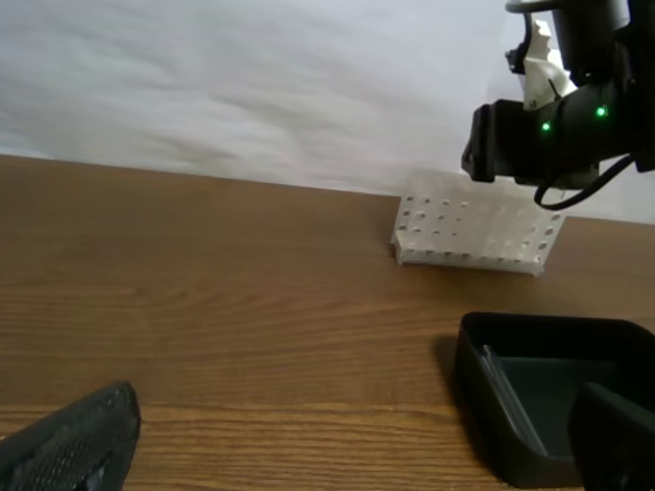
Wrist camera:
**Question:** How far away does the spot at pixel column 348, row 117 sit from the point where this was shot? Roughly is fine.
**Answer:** 60 centimeters.

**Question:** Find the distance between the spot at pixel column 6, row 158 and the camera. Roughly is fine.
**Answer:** It's 58 centimeters away.

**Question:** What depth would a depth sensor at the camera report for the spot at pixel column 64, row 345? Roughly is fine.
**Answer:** The spot at pixel column 64, row 345 sits about 33 centimeters away.

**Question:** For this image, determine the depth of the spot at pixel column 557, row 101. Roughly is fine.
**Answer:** Roughly 33 centimeters from the viewpoint.

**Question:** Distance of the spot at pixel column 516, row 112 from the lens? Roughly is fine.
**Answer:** It's roughly 37 centimeters from the lens.

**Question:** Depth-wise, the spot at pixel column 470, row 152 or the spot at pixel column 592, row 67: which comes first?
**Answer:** Looks like the spot at pixel column 592, row 67.

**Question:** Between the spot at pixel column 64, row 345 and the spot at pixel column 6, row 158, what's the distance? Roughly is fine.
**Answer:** approx 38 centimeters

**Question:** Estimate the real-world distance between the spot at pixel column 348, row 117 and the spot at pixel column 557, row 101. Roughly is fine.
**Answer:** Looks like 31 centimeters.

